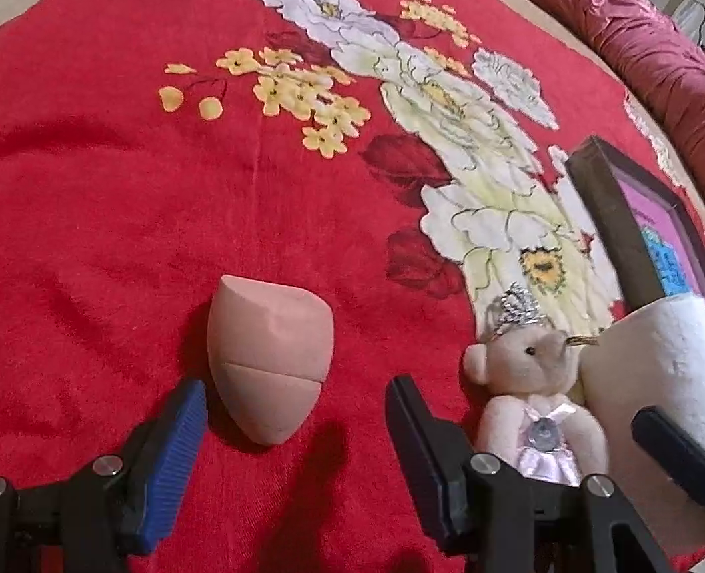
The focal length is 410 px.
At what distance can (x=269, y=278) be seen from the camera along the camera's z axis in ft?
0.496

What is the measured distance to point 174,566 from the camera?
0.092 m

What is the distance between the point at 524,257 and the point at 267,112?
0.158 metres

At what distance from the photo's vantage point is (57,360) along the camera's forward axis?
0.103 m

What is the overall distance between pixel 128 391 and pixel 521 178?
26.1 cm

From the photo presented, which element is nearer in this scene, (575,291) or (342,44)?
(575,291)

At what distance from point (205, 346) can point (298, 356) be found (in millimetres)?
37

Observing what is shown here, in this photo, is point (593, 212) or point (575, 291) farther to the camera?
point (593, 212)

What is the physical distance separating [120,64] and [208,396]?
0.181m

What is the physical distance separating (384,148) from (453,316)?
101 millimetres

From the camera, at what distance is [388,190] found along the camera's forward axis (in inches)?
7.93

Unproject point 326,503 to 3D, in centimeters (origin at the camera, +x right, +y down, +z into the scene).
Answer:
(-0.7, 7.1, 12.1)

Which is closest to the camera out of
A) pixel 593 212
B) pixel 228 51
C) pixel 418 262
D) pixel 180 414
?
pixel 180 414

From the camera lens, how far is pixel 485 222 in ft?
0.713

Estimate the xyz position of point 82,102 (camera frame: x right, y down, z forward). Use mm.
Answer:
(-126, -89, 150)

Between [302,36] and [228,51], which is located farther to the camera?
[302,36]

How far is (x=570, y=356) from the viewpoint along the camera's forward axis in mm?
151

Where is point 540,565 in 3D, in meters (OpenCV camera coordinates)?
(0.054, 0.075, 0.084)

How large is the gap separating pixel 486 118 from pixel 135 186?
26.2 cm

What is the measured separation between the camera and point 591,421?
0.471 ft

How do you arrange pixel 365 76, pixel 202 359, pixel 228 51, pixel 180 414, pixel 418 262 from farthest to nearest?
pixel 365 76
pixel 228 51
pixel 418 262
pixel 202 359
pixel 180 414

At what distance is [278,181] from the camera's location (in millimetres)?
177

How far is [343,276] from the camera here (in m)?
0.164
